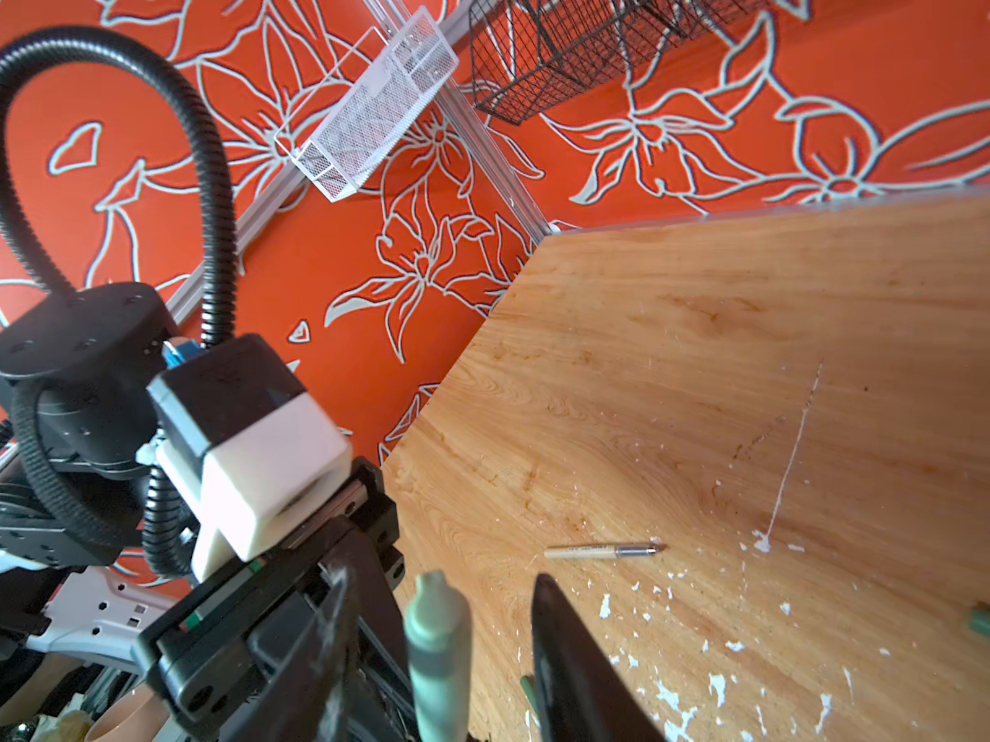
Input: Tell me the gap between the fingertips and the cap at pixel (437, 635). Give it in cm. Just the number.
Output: 1.7
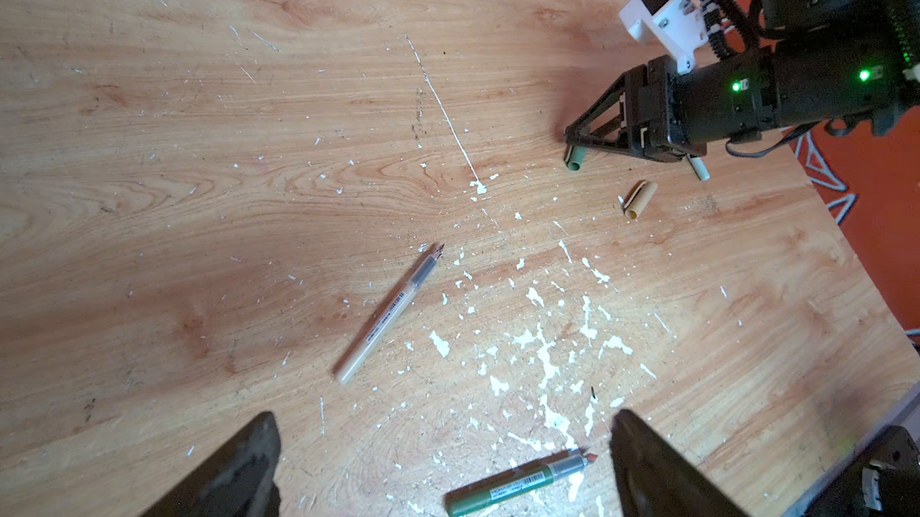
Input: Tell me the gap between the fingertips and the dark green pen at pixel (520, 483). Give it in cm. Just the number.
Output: 19.6
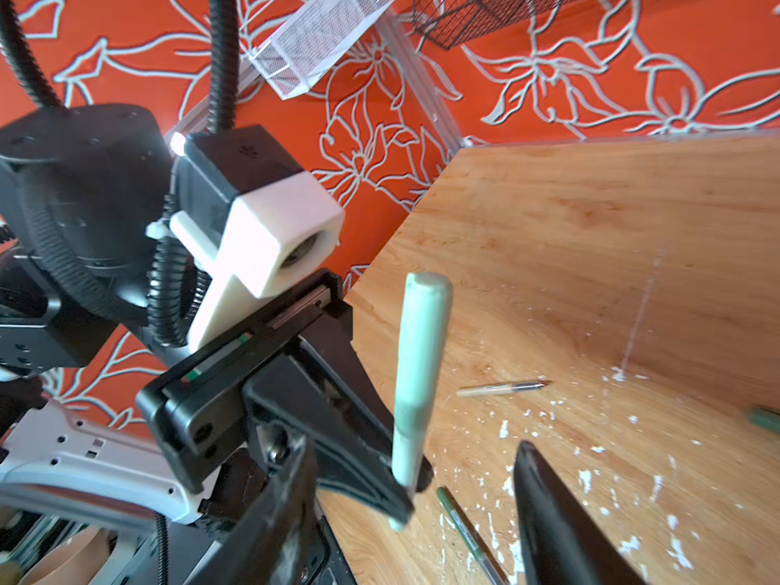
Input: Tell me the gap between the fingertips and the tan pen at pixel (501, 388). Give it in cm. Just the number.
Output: 38.3
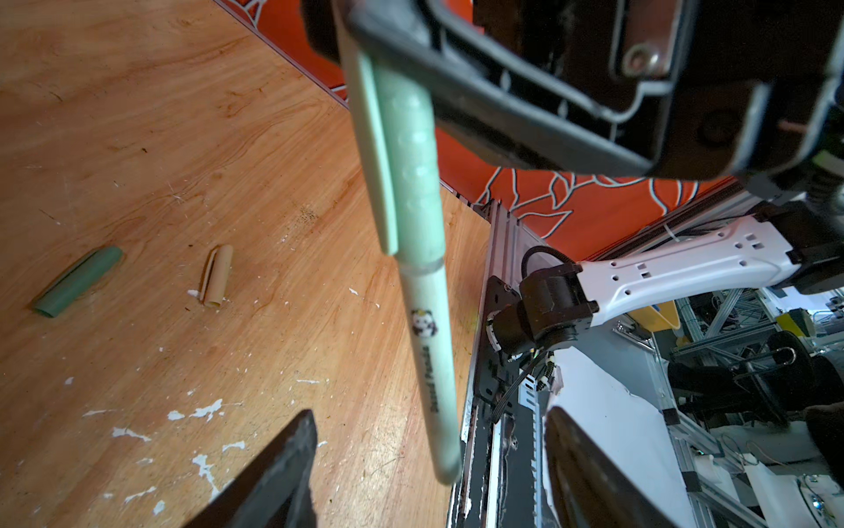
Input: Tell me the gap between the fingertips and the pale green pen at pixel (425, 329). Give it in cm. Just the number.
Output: 3.8
